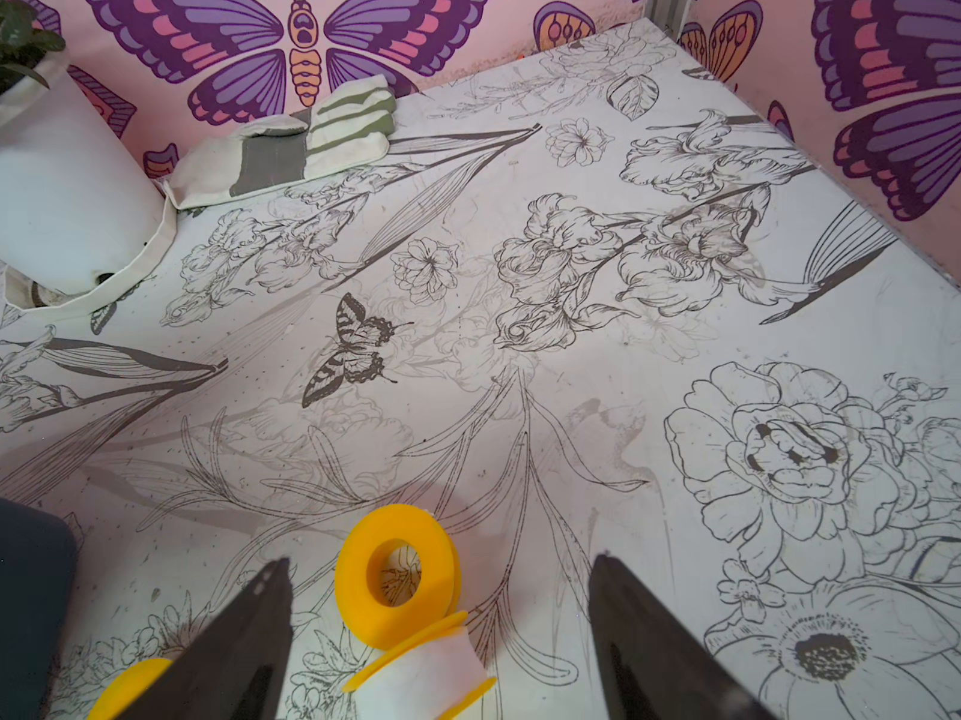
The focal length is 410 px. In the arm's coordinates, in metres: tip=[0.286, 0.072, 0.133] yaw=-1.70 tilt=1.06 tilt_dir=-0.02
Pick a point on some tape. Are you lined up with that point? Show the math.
Tape: at (428, 681)
Going straight down, the gripper lands at: (492, 614)
Gap right in the image: about -0.019 m
Gap up in the image: about -0.022 m
Image right, in the arm's axes = (cos(yaw), sin(yaw)) = (cos(-1.70), sin(-1.70)) = (-0.129, -0.992)
Image up, in the arm's axes = (-sin(yaw), cos(yaw)) = (0.992, -0.129)
Move = gap right * image right + gap up * image up = -0.019 * (-0.129, -0.992) + (-0.022) * (0.992, -0.129) = (-0.019, 0.022) m
Target = tip + move = (0.286, 0.072) + (-0.019, 0.022) = (0.267, 0.094) m
Distance to move = sqrt((-0.019)^2 + 0.022^2) = 0.029 m
Lined up (within 0.02 m)? 0.029 >= 0.02, so no
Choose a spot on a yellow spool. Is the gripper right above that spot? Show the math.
Yellow spool: at (396, 526)
Going straight down, the gripper lands at: (492, 614)
Gap right in the image: about -0.043 m
Gap up in the image: about 0.034 m
Image right, in the arm's axes = (cos(yaw), sin(yaw)) = (cos(-1.70), sin(-1.70)) = (-0.129, -0.992)
Image up, in the arm's axes = (-sin(yaw), cos(yaw)) = (0.992, -0.129)
Move = gap right * image right + gap up * image up = -0.043 * (-0.129, -0.992) + 0.034 * (0.992, -0.129) = (0.039, 0.038) m
Target = tip + move = (0.286, 0.072) + (0.039, 0.038) = (0.325, 0.110) m
Distance to move = sqrt(0.039^2 + 0.038^2) = 0.054 m
Lined up (within 0.02 m)? 0.054 >= 0.02, so no
